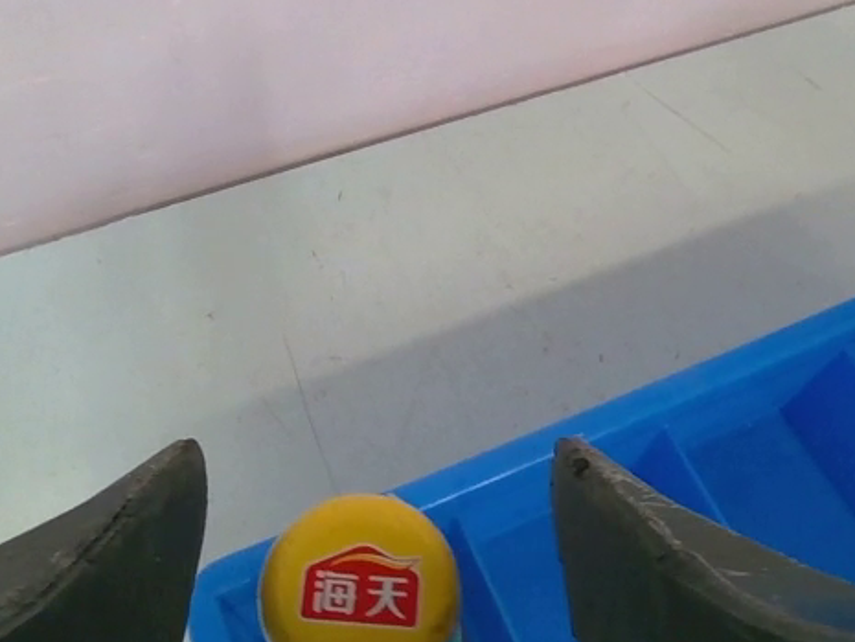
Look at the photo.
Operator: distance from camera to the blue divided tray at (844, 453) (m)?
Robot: 0.319
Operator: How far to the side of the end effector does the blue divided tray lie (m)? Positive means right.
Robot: 0.188
